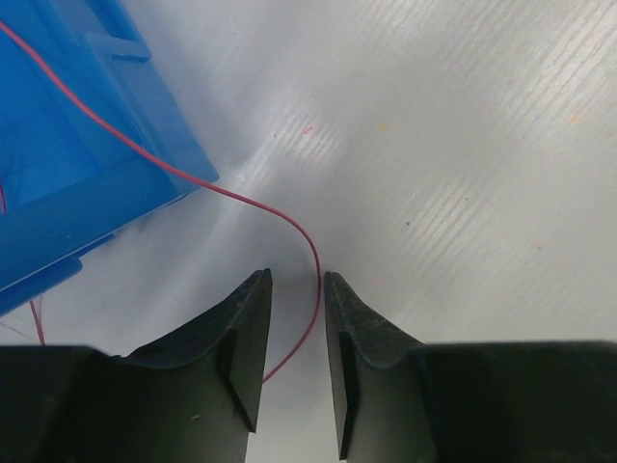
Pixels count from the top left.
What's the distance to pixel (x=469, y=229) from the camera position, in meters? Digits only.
0.136
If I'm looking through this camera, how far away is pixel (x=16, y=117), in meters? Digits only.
0.138
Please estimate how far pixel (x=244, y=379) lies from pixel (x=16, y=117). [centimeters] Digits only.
13.0
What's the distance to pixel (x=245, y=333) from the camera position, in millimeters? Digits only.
94
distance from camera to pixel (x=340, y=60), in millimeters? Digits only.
124
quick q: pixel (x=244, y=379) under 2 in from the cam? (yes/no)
No
